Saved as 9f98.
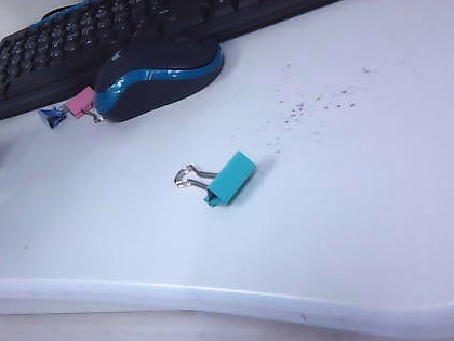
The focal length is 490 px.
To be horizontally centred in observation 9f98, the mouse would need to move right.
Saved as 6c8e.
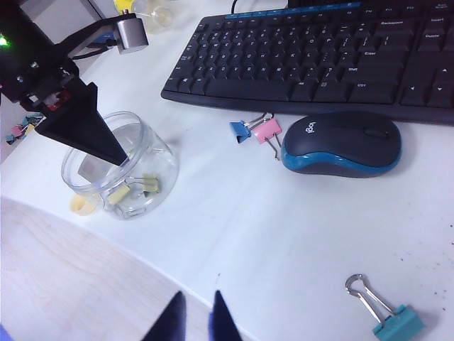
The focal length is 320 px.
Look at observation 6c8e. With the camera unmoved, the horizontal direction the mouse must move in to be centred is left.
